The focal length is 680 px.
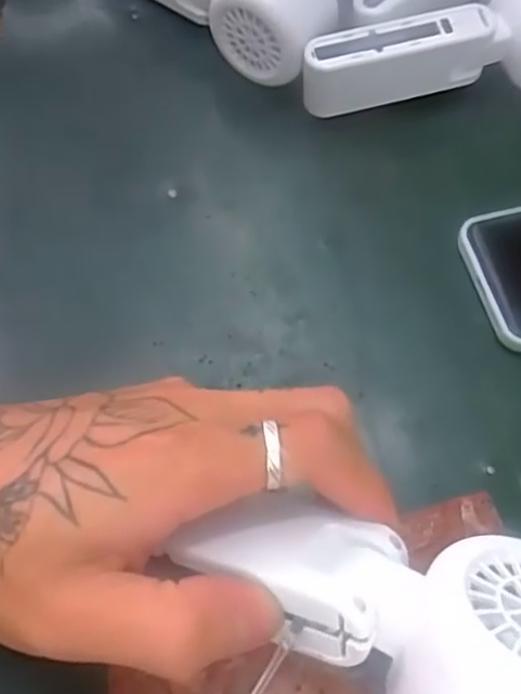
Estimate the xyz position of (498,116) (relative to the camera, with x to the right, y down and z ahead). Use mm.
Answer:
(134, -130, 370)

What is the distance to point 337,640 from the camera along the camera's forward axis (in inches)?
7.53

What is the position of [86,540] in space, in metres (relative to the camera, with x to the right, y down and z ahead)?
(-0.047, 0.052, 0.188)

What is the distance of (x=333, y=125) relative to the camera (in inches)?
14.60

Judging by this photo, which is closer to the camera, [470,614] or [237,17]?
[470,614]

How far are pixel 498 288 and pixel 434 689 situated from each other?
20.6cm

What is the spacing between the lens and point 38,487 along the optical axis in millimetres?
197

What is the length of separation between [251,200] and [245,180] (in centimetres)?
1.3

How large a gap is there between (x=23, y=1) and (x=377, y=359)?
294mm

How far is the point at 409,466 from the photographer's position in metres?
0.291

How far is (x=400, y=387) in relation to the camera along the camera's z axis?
30.9cm

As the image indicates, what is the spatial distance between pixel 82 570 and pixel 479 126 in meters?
0.308

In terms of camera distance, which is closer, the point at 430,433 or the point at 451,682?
the point at 451,682

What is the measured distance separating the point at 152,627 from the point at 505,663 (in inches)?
3.50

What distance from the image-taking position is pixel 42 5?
396 millimetres

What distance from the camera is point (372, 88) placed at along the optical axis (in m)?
0.355

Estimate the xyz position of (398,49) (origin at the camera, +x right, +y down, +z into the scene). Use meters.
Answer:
(0.070, -0.152, 0.338)

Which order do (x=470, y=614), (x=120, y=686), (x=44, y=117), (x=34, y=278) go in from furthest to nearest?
(x=44, y=117) > (x=34, y=278) > (x=120, y=686) > (x=470, y=614)

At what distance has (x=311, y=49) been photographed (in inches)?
13.36

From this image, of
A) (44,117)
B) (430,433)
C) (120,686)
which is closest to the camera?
(120,686)

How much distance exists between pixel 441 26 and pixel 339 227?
0.118m

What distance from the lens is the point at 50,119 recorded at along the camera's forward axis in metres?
0.366

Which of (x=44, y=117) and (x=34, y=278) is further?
(x=44, y=117)
